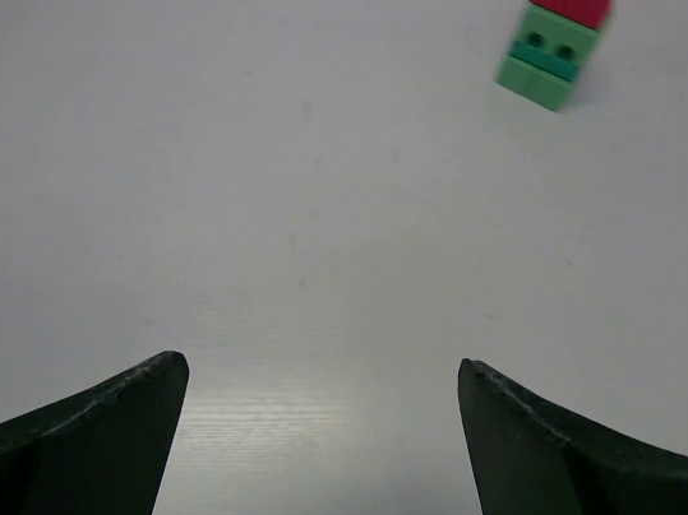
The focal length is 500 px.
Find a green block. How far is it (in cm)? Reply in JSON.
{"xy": [545, 31], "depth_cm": 37.6}
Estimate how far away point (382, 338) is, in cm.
36.6
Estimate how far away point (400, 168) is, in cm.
40.7
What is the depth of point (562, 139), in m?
0.42
